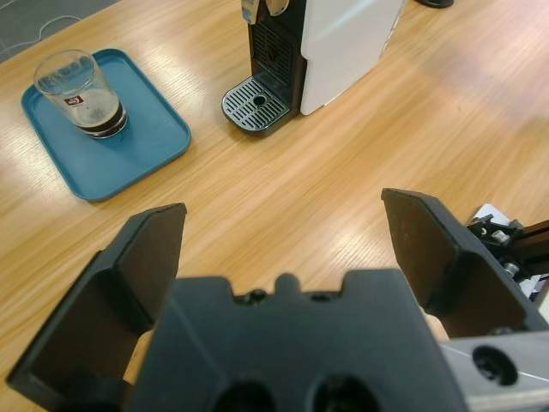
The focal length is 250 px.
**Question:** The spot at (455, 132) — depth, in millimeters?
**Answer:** 404 mm

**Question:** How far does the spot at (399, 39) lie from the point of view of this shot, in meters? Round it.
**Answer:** 0.47 m

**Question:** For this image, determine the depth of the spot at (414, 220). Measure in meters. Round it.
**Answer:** 0.10 m

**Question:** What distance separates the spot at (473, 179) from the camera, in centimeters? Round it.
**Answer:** 38 cm

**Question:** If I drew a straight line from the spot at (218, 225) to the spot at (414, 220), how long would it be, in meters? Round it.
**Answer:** 0.27 m

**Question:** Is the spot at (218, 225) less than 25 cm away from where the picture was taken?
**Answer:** no

